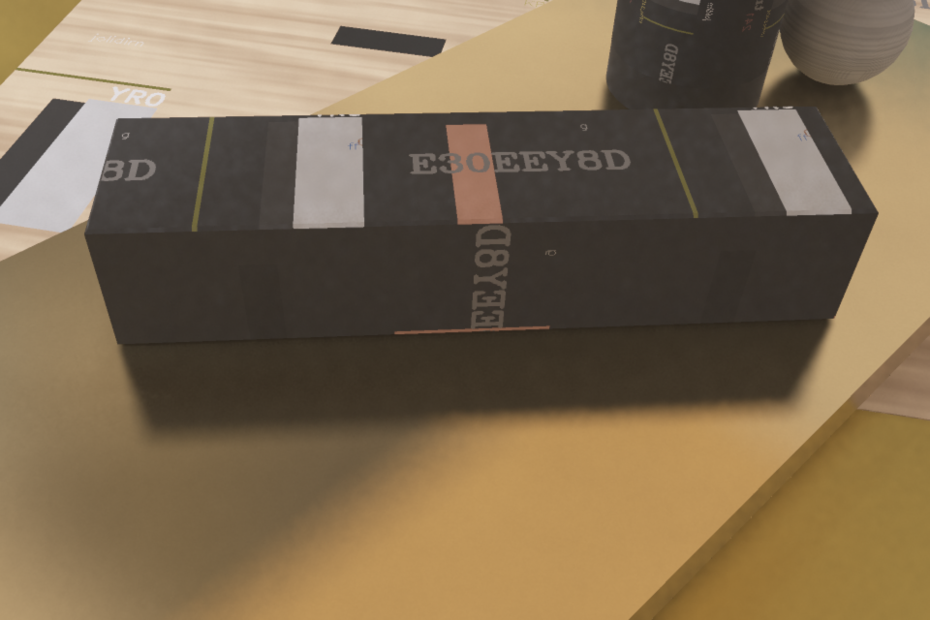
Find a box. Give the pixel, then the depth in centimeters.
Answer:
(472, 222), 23.3 centimeters

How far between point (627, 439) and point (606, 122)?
0.276 feet

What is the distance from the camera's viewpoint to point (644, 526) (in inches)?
8.65

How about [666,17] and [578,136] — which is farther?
[666,17]

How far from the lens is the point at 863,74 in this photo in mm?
333

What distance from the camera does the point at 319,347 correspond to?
0.254 metres

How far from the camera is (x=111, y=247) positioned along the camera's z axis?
229mm

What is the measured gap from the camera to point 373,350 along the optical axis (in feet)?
0.833

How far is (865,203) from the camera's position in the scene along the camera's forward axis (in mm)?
243

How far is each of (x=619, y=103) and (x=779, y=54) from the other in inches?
2.81

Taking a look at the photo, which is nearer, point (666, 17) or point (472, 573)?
point (472, 573)

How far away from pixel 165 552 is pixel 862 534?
0.160m

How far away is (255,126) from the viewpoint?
0.256 m

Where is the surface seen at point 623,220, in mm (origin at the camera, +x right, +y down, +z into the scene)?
(37, -21, 236)

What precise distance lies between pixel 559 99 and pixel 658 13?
46mm

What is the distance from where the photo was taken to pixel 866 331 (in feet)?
0.870

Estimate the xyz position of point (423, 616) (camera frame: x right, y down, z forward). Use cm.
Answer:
(-0.8, 6.2, 20.3)
